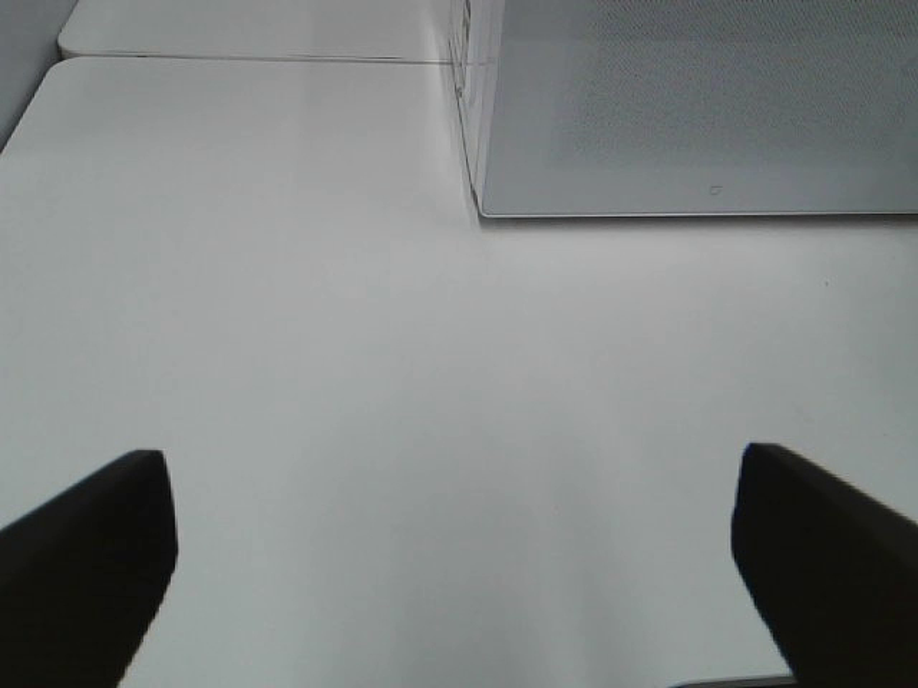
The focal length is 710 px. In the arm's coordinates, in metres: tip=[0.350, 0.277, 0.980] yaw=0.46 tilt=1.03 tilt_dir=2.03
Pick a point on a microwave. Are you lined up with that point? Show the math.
Microwave: at (604, 106)
Spot straight below the gripper: below the picture
Error right in the picture ≈ 0.104 m
Error up in the picture ≈ 0.347 m
Picture right, in the arm's axes = (cos(yaw), sin(yaw)) = (cos(0.46), sin(0.46)) = (0.896, 0.444)
Picture up, in the arm's axes = (-sin(yaw), cos(yaw)) = (-0.444, 0.896)
Move = error right × picture right + error up × picture up = 0.104 × (0.896, 0.444) + 0.347 × (-0.444, 0.896) = (-0.061, 0.357) m
Target = tip + move = (0.350, 0.277) + (-0.061, 0.357) = (0.289, 0.634) m
Length of the move = √((-0.061)² + 0.357²) = 0.362 m
Lined up (within 0.02 m)? 0.362 ≥ 0.02, so no
